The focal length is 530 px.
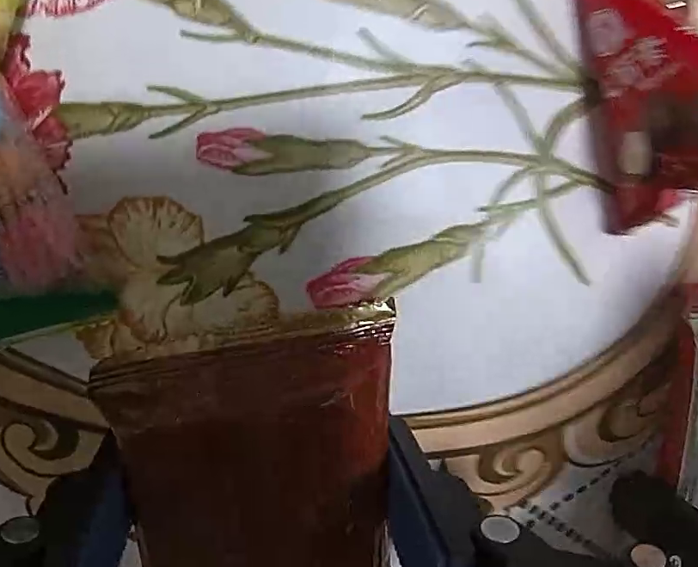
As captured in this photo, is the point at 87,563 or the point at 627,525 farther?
the point at 627,525

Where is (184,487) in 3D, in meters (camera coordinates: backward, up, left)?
(-0.089, -0.038, 0.029)

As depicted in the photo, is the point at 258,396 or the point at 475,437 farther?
the point at 475,437

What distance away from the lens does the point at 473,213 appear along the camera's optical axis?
13.9cm

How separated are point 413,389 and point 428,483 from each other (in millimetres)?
48

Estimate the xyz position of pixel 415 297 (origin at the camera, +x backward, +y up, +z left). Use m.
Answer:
(-0.137, -0.004, -0.017)

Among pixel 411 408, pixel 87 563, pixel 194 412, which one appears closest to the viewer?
pixel 87 563

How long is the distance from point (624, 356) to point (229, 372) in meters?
0.131

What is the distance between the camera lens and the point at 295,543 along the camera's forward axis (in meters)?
0.096

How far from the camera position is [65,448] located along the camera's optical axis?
0.392ft

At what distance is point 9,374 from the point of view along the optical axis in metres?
0.114

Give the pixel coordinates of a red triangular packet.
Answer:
(665, 92)

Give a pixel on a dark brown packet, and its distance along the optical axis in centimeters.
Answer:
[257, 479], 9.2 centimeters

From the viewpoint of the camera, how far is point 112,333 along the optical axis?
0.390 ft

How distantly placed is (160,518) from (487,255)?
4.08 inches

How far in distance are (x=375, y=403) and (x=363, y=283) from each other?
0.041 meters

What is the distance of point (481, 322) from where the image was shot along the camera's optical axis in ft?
0.466

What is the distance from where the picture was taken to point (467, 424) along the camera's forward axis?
0.472 feet

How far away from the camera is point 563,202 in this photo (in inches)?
5.75
